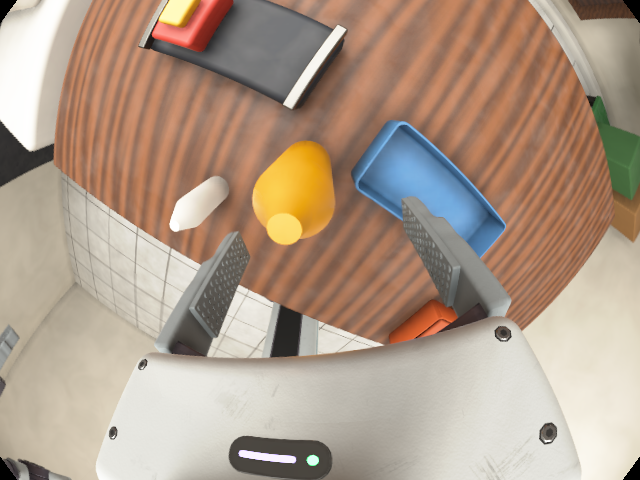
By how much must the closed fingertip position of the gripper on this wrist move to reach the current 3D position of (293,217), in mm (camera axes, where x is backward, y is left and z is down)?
(21, 15, -6)

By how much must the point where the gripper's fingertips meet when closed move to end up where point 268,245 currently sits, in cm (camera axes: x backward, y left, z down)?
(-19.0, 7.6, 1.5)

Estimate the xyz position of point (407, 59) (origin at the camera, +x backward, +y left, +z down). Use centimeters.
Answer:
(-20.2, -10.3, -21.2)

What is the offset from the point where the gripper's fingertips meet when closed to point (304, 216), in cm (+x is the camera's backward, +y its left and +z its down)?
(1.4, 0.9, -0.7)

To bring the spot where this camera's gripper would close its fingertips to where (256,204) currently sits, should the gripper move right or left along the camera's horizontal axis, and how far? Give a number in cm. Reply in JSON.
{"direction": "left", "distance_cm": 4.4}

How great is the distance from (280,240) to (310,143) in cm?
15.1

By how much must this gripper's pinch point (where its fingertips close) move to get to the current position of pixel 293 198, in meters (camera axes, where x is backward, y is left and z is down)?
(0.013, 0.016, -0.018)

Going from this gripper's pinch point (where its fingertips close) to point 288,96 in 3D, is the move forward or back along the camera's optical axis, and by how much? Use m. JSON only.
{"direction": "forward", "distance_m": 0.041}

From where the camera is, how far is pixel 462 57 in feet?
0.622

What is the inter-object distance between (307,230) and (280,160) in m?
0.059

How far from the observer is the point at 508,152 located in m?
0.247

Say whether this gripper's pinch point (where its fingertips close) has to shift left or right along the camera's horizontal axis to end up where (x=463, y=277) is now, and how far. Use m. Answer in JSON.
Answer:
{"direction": "right", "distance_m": 0.051}

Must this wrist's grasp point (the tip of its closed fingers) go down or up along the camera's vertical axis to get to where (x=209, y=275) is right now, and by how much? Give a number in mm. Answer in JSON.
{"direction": "down", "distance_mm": 25}

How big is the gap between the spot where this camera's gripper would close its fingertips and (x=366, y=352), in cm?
10.6

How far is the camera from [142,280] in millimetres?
1487

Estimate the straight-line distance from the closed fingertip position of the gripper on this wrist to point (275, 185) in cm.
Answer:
4.0

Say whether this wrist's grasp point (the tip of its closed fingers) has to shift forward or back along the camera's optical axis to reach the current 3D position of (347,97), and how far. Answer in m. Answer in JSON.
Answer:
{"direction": "forward", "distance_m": 0.086}

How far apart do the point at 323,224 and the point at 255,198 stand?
2.02 inches

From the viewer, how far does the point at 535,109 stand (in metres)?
0.204

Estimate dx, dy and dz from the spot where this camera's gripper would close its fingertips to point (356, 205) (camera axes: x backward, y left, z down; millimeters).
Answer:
(-156, -48, -39)
